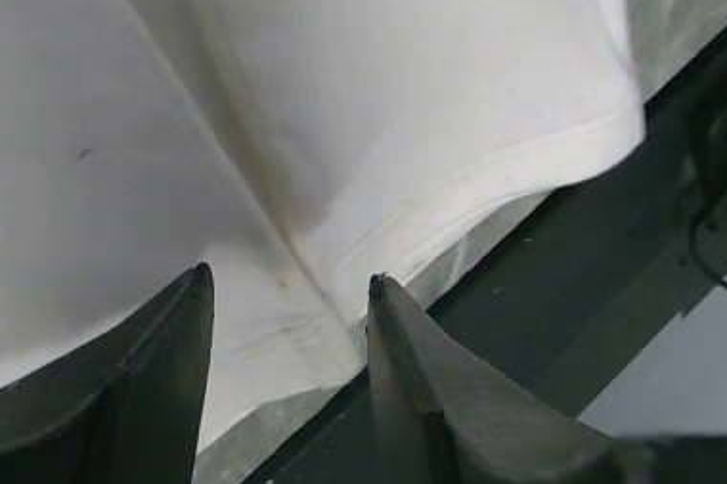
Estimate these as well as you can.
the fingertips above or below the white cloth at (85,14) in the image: Below.
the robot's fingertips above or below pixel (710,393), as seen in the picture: Above.
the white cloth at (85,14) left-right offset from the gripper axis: Left by 35 mm.
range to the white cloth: 130 mm.
